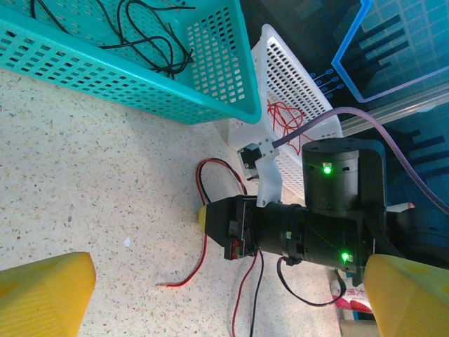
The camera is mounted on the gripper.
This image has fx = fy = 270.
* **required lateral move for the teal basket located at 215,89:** left
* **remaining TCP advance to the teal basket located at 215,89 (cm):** 35.0
